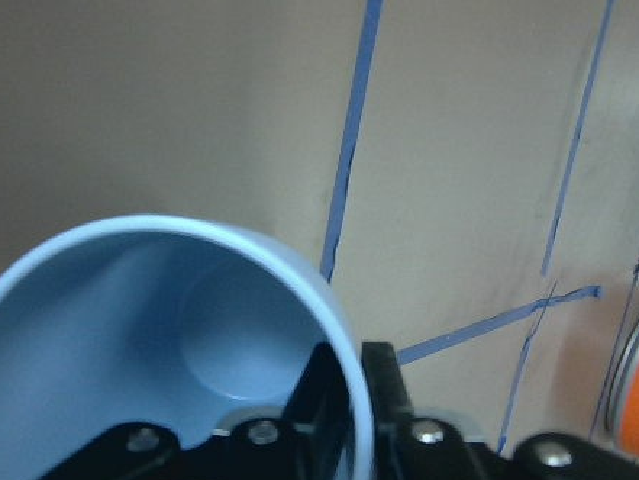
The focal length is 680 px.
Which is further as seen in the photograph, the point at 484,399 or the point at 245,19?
the point at 484,399

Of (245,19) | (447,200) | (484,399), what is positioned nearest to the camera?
(245,19)

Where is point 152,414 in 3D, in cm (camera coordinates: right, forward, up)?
(-5.0, 20.6, -5.3)

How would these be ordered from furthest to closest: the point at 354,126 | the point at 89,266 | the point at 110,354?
the point at 354,126 → the point at 110,354 → the point at 89,266

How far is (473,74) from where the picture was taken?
1.093ft

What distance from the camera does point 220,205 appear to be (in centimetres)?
23.5

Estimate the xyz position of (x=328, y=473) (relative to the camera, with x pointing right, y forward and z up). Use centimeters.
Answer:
(0.2, 13.0, -4.4)

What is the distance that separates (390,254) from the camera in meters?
0.325

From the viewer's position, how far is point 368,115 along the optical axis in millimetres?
281

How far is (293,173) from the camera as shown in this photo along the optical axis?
0.845 feet

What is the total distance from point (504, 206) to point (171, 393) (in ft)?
0.826

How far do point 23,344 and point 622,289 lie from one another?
23.32 inches

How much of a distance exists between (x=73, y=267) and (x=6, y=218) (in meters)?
0.036

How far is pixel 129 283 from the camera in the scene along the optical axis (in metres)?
0.194

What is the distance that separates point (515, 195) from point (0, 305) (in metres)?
0.326

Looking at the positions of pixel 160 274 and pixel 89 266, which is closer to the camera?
pixel 89 266

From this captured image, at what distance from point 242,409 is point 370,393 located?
0.358 ft

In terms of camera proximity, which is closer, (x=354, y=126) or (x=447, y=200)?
(x=354, y=126)

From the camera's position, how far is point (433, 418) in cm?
12.1

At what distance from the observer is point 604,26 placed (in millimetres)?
433

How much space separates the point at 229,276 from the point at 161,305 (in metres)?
0.026

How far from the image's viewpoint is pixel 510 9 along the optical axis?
0.341 meters

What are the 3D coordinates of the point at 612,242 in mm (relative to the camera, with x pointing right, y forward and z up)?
(244, 573, -2)
